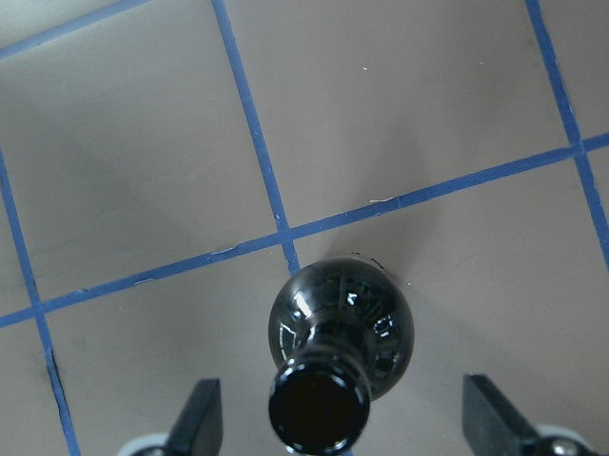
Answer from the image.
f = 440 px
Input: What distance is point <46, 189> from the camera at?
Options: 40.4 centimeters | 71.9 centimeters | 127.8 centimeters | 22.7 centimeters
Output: 40.4 centimeters
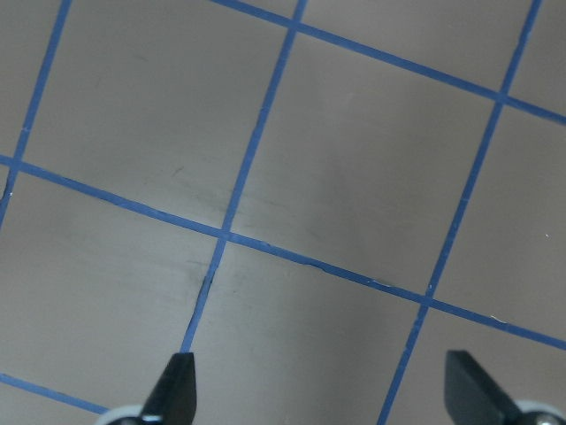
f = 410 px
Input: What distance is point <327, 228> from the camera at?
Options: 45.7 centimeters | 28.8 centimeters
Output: 45.7 centimeters
